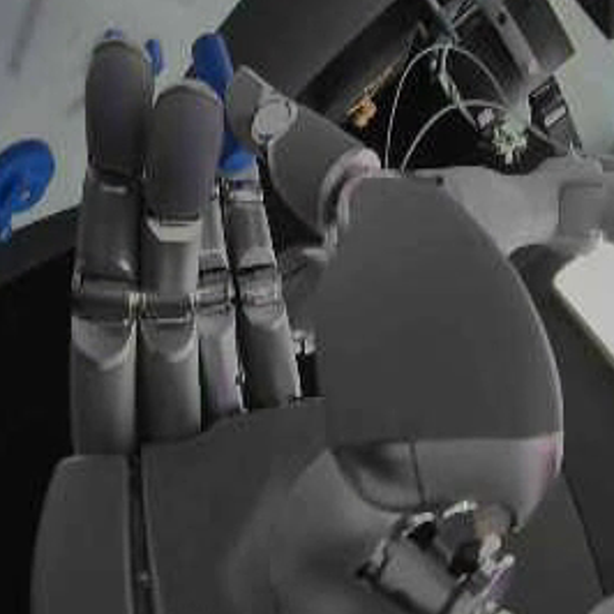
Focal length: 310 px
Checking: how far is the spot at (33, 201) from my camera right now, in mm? Roughly 177 millimeters
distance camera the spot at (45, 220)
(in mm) Roughly 248 millimeters
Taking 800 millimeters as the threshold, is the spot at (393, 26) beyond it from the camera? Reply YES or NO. YES
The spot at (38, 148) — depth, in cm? Roughly 15.4 centimeters
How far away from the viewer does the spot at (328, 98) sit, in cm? Roughly 121.0 centimeters
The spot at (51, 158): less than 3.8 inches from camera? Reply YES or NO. NO
